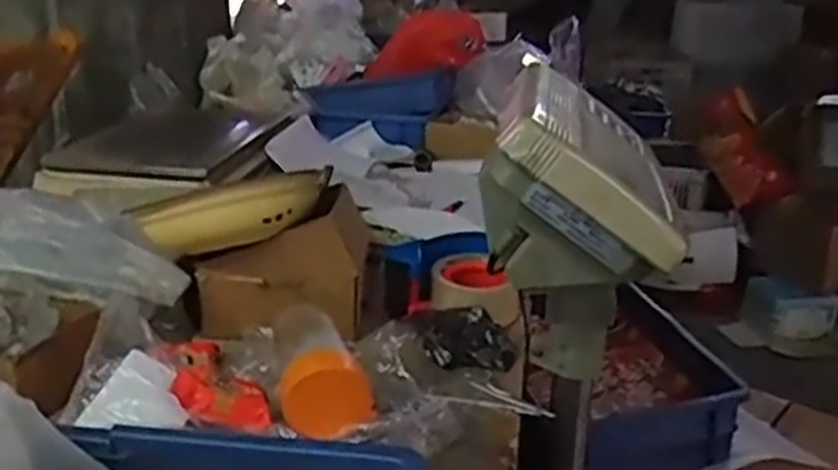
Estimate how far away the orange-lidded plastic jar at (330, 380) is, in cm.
73.4
